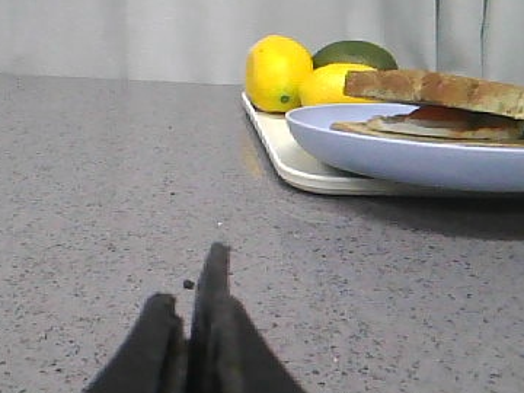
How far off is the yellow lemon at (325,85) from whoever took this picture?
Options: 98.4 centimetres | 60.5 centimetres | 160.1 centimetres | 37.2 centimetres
60.5 centimetres
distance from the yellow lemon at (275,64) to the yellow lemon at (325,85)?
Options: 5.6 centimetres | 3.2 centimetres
5.6 centimetres
